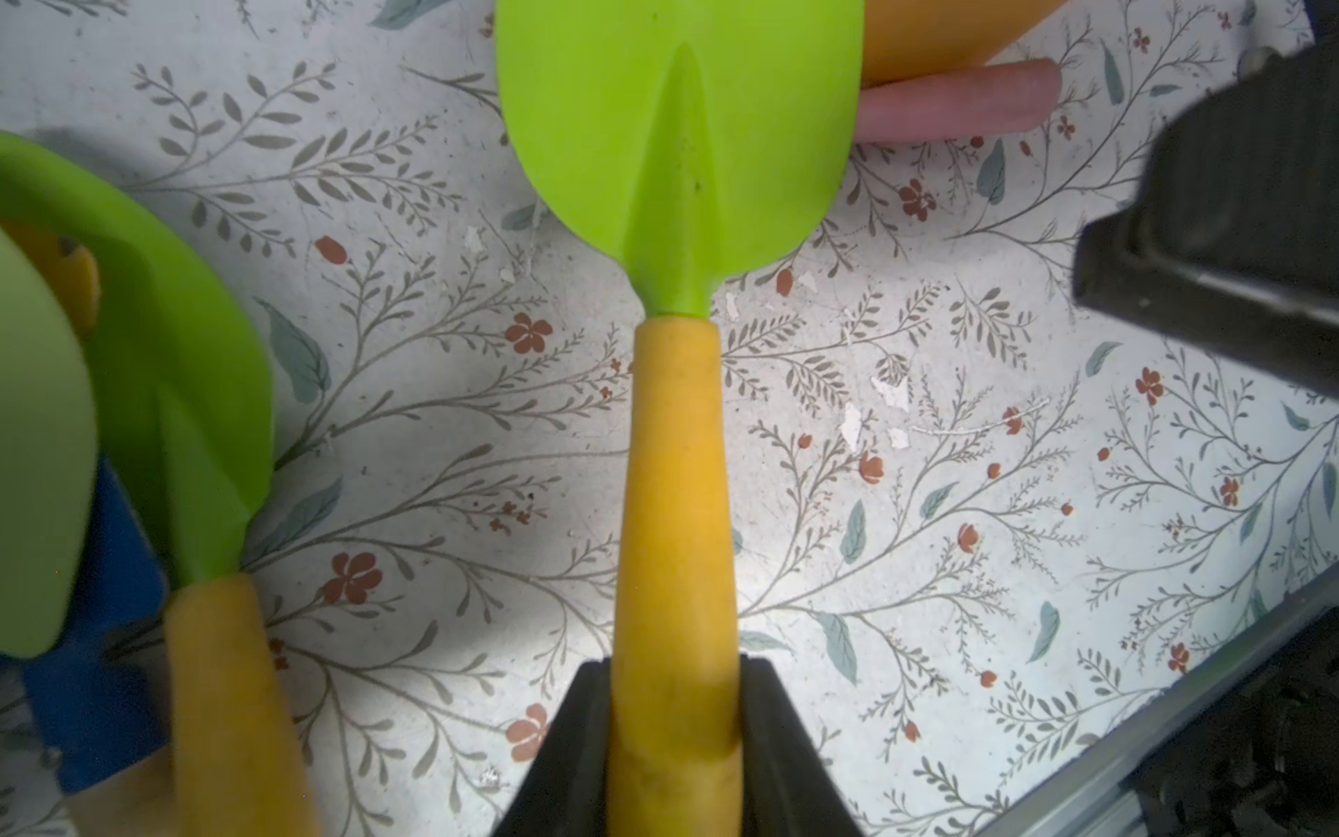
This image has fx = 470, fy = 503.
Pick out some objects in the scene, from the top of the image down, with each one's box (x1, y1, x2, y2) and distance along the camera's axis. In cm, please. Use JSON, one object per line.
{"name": "pink plastic handle", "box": [855, 59, 1061, 143], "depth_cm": 18.4}
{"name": "orange plastic object", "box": [164, 573, 321, 837], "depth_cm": 10.8}

